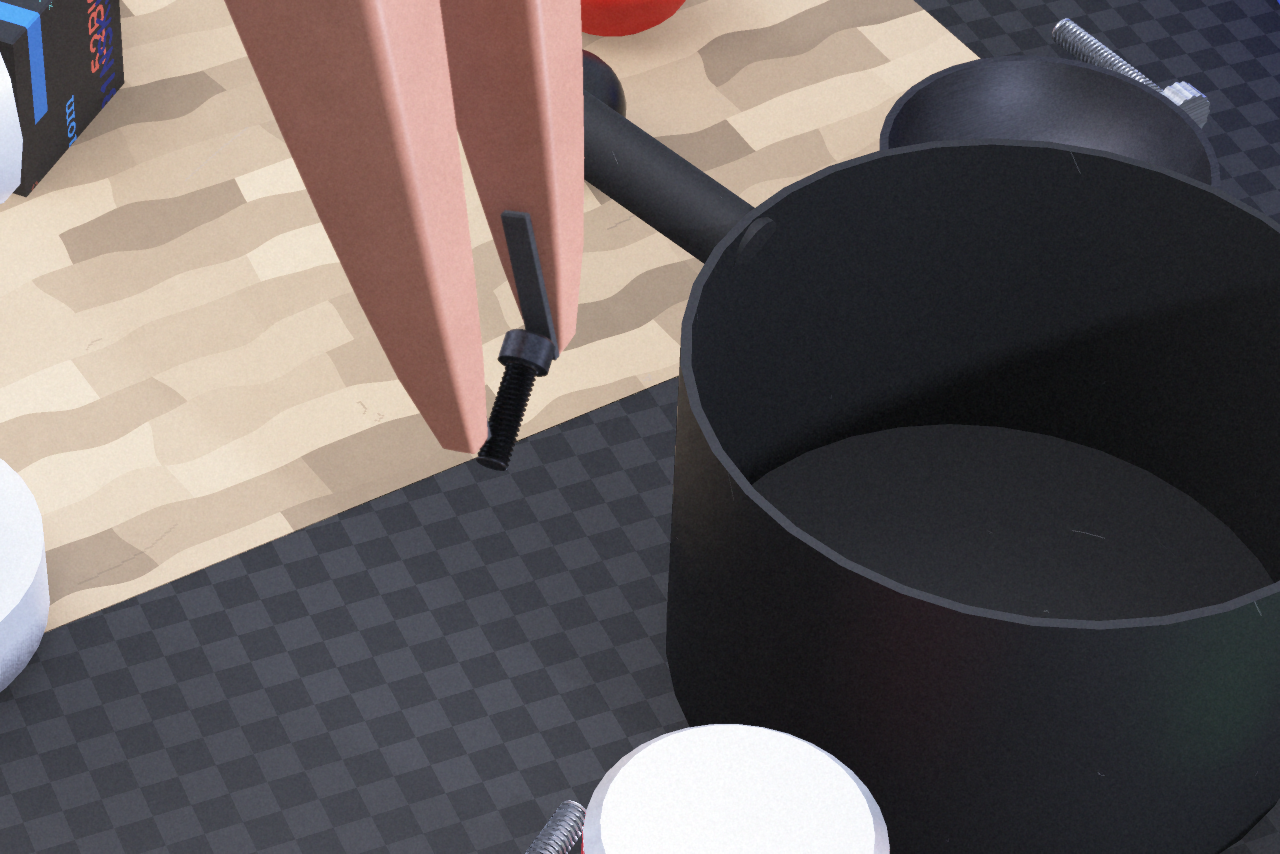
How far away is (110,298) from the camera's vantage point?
3.607 feet

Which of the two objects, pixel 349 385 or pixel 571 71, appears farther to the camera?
pixel 349 385

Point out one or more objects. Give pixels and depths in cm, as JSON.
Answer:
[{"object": "bolt", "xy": [514, 391], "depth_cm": 59.2}]

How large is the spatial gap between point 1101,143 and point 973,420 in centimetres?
14.7

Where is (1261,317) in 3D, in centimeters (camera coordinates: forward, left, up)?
(99.6, -18.4, 3.2)

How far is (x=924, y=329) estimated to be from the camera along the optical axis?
104.4 centimetres

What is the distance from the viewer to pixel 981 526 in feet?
3.41

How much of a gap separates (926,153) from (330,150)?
481mm

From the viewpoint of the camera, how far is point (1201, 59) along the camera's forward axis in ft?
4.03

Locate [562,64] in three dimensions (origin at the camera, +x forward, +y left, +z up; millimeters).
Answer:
(571, 13, 61)

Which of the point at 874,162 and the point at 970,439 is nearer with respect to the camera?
the point at 874,162

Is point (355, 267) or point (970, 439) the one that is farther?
point (970, 439)

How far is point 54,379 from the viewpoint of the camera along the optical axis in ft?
3.51

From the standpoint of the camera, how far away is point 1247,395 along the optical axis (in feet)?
3.33

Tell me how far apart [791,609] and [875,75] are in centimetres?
36.5

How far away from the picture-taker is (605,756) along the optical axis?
0.97 m

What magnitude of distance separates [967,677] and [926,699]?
16 millimetres

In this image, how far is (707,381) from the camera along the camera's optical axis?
98.0cm
